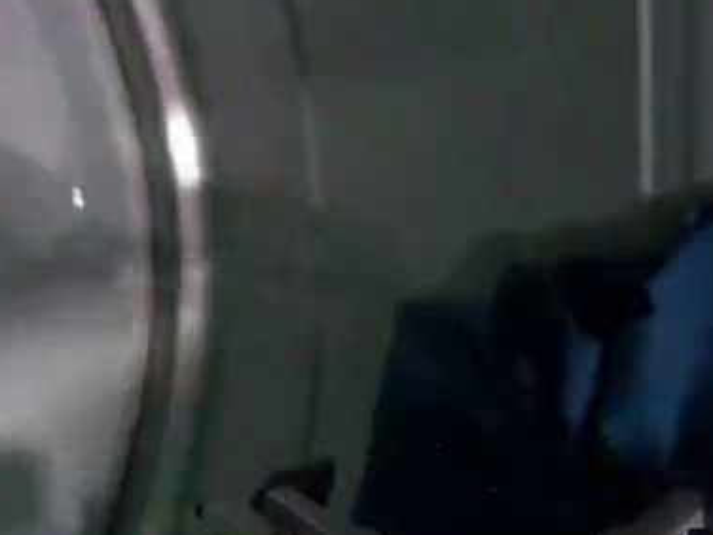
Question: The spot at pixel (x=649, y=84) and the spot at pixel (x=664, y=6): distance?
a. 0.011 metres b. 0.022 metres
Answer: b. 0.022 metres

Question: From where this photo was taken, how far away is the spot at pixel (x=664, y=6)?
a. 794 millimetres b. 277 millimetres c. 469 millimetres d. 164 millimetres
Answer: d. 164 millimetres

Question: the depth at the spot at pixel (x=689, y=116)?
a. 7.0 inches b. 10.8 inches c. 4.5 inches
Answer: a. 7.0 inches

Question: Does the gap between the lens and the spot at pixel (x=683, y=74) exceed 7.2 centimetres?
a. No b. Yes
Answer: b. Yes

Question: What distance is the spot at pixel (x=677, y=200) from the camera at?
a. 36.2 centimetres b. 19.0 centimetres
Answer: b. 19.0 centimetres

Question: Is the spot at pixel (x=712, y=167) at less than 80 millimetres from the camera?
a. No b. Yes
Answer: a. No

